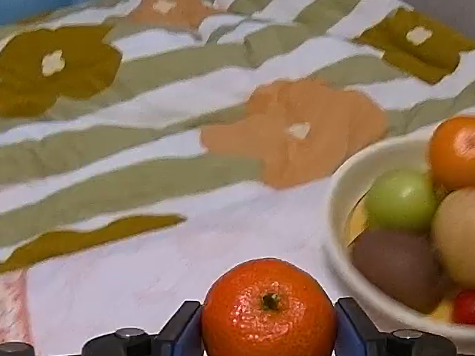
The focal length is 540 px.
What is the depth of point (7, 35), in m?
0.944
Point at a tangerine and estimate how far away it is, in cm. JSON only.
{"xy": [266, 316], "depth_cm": 13.2}
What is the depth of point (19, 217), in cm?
67.5
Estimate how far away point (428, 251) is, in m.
0.327
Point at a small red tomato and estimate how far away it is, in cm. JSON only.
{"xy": [473, 307], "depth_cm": 30.6}
